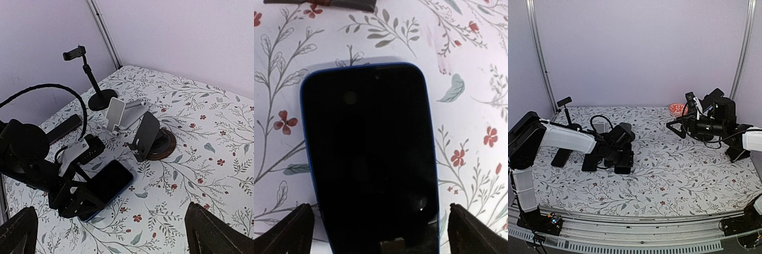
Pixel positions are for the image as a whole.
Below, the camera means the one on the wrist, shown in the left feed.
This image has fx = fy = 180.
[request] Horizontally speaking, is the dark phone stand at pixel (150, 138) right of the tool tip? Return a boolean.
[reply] True
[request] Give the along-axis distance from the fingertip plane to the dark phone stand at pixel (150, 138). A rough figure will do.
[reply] The remaining forward travel before the fingers are even with the dark phone stand at pixel (150, 138) is 10 in.
